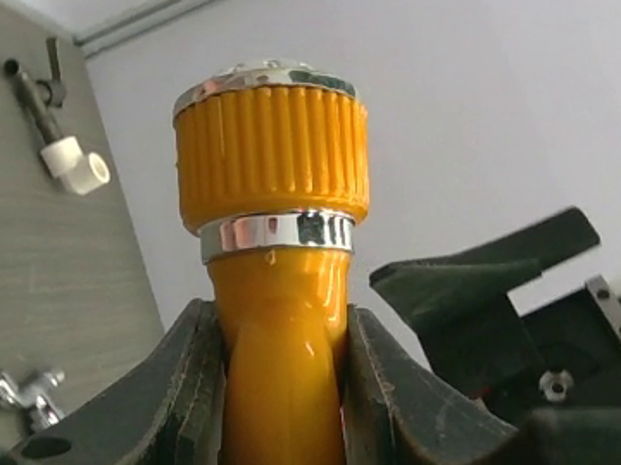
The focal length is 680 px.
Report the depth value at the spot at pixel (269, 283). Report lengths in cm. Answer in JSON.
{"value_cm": 12.1}
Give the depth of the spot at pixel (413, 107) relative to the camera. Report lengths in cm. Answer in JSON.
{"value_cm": 82.5}
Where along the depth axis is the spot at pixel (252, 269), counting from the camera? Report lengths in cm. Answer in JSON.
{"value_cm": 12.2}
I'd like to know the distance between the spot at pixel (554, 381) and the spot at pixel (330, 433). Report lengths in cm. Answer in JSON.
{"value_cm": 25.0}
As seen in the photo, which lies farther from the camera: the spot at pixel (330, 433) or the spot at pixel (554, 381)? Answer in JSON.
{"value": "spot at pixel (554, 381)"}
